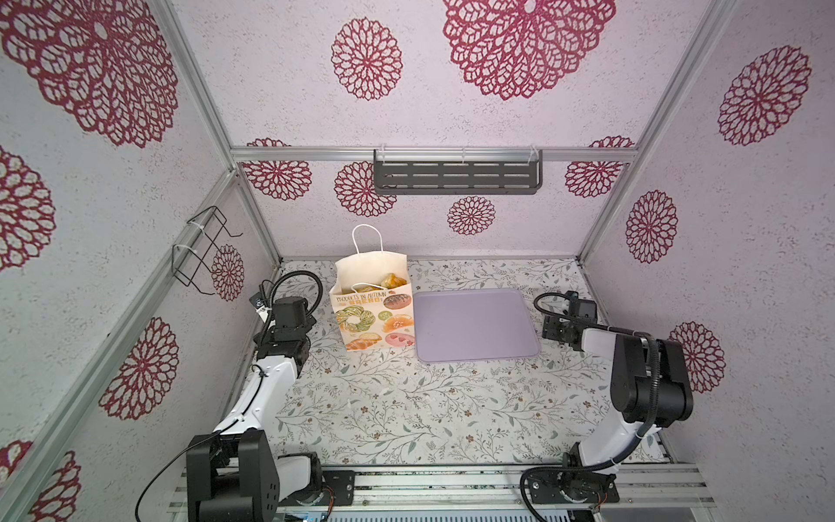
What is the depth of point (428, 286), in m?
1.159
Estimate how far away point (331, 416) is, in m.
0.869
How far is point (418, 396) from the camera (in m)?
0.898
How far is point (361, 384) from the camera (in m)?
0.926
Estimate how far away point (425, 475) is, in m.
0.785
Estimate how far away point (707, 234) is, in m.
0.753
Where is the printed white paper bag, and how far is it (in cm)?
(372, 301), 83.1 cm
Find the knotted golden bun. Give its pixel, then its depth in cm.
(391, 281), 90.1 cm
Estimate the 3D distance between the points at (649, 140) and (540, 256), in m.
0.489
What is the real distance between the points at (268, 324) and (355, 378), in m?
0.360
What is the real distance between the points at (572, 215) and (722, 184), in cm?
43.9
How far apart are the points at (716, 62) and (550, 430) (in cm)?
95.0
